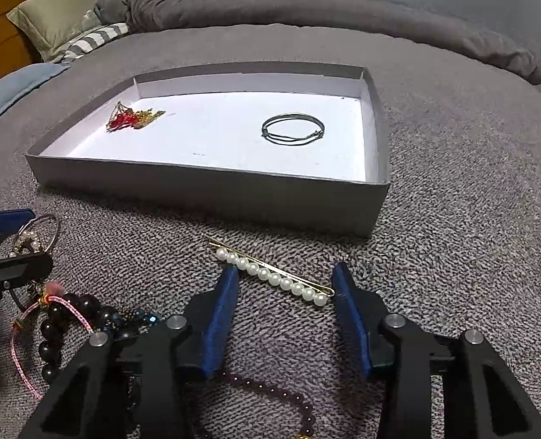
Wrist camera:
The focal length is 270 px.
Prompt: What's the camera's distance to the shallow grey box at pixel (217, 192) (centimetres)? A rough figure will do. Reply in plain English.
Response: Estimated at 13 cm.

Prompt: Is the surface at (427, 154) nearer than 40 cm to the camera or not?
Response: yes

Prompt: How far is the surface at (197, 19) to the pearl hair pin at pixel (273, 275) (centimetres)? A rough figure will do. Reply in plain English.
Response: That's roughly 93 cm.

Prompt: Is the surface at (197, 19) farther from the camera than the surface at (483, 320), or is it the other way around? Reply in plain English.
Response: The surface at (197, 19) is the more distant one.

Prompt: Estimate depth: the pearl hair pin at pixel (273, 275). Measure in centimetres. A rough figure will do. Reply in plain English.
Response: It's 12 cm away.

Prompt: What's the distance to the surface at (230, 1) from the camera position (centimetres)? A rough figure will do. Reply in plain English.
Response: I'd say 65 cm.

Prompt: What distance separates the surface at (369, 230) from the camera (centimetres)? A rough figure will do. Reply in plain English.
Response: I'd estimate 13 cm.

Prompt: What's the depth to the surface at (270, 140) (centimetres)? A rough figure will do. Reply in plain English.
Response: Roughly 20 cm.

